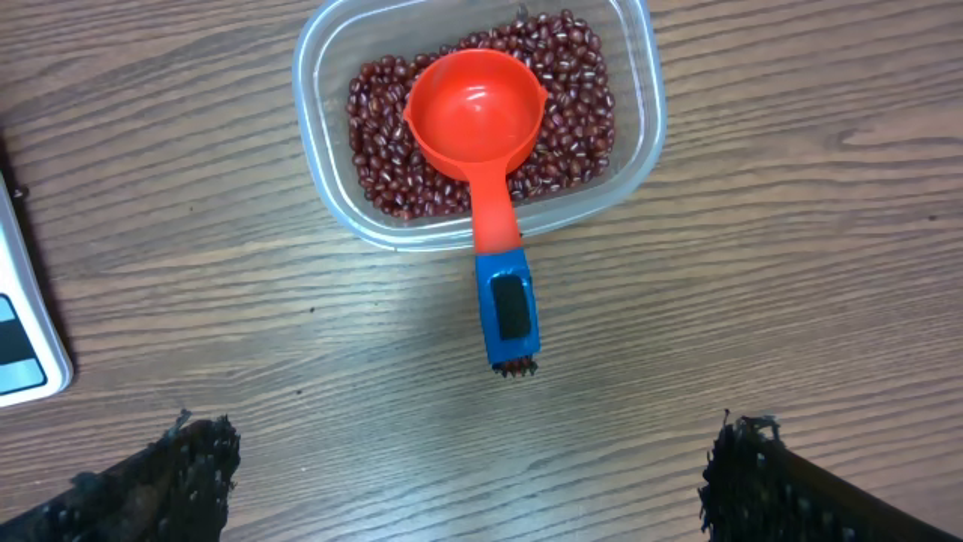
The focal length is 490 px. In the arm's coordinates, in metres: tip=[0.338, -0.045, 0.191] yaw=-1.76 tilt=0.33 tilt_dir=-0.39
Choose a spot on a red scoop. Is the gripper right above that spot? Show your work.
Red scoop: pixel (477, 113)
Going straight down, the gripper lands at: (456, 292)
Offset right in the picture ≈ 0.010 m
Offset up in the picture ≈ 0.098 m
Picture right, in the arm's axes = (cos(yaw), sin(yaw)) = (cos(-1.76), sin(-1.76)) = (-0.188, -0.982)
Picture up, in the arm's axes = (-sin(yaw), cos(yaw)) = (0.982, -0.188)
Move = offset right · picture right + offset up · picture up = 0.010 · (-0.188, -0.982) + 0.098 · (0.982, -0.188) = (0.094, -0.028) m
Goal = tip + move = (0.338, -0.045) + (0.094, -0.028) = (0.432, -0.073) m
Distance to move = √(0.094² + (-0.028)²) = 0.098 m
Lined up (within 0.02 m)? 0.098 ≥ 0.02, so no
